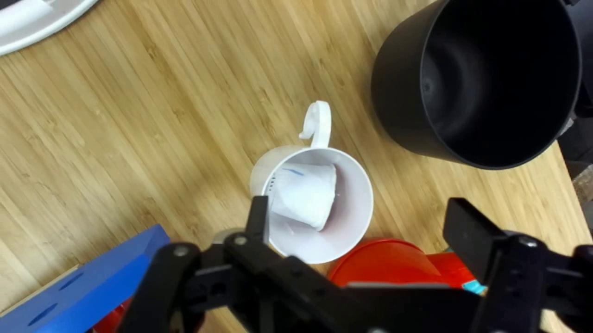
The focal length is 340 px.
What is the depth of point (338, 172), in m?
0.23
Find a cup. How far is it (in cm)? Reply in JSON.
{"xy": [305, 192], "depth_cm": 23.5}
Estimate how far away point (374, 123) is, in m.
0.30
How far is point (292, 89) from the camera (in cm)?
27.8
